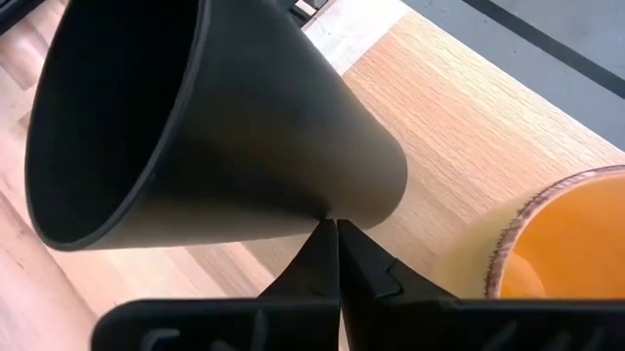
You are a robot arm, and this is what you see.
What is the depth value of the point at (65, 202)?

That's 3.4 inches.

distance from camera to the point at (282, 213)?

Estimated at 3.8 inches.

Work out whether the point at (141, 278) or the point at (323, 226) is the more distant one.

The point at (141, 278) is the farther one.

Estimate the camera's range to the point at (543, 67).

48.3 inches or so.

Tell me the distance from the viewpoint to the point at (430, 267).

The camera is 7.2 inches from the point at (430, 267).

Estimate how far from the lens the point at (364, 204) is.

The point at (364, 204) sits about 5.7 inches away.

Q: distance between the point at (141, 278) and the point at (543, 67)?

About 59.4 inches.

